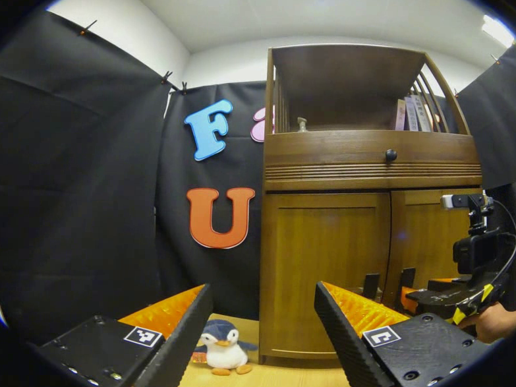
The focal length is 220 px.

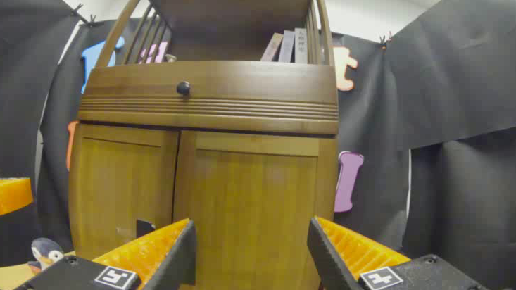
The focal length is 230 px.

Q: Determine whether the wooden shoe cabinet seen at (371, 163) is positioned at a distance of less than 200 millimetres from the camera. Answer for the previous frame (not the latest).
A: no
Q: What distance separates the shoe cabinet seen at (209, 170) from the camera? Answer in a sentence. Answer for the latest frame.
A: Relative to the camera, the shoe cabinet seen at (209, 170) sits at a depth of 377 millimetres.
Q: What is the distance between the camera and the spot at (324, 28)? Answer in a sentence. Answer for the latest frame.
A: Looking through the camera, the spot at (324, 28) is about 449 millimetres away.
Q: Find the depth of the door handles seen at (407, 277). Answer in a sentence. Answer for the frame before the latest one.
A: The door handles seen at (407, 277) sits 341 millimetres from the camera.
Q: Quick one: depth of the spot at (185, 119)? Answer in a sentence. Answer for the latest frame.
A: The distance between the lens and the spot at (185, 119) is 385 millimetres.
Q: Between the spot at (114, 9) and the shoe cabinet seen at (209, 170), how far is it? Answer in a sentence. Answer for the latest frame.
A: The straight-line distance between the shoe cabinet seen at (209, 170) and the spot at (114, 9) is 1745 millimetres.
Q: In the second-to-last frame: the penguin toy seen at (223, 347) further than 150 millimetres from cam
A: yes
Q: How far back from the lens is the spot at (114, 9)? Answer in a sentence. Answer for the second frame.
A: The camera is separated from the spot at (114, 9) by 1141 millimetres.
